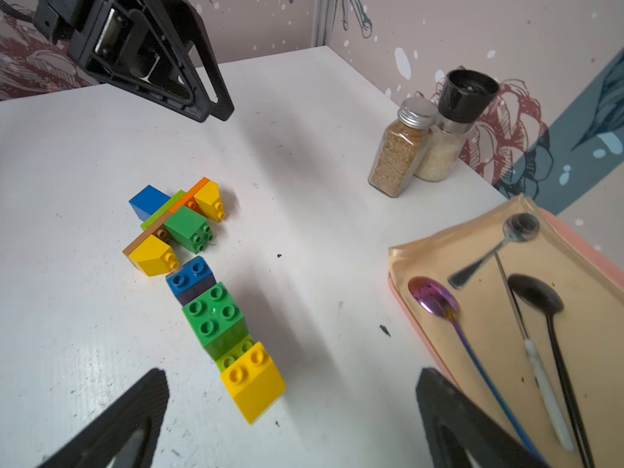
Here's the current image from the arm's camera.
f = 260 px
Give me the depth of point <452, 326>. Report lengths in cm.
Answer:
28.7 cm.
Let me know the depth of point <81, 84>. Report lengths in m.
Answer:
It's roughly 0.504 m from the lens.
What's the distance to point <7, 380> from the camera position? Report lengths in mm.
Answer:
I'd say 211 mm.
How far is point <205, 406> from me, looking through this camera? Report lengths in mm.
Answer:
Point <205, 406> sits about 225 mm away.
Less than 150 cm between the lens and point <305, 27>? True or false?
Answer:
true
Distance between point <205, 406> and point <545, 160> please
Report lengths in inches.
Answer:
Around 20.8 in.
